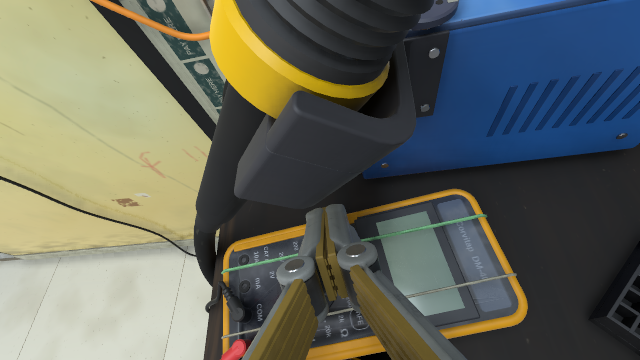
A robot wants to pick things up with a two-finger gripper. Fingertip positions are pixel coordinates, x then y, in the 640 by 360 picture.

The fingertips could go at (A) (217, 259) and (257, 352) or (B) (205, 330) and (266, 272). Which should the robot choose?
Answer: B

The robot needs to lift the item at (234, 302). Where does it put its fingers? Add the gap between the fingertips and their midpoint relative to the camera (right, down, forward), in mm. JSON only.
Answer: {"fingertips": [[218, 321], [252, 283]], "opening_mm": 32, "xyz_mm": [-56, 82, 192]}

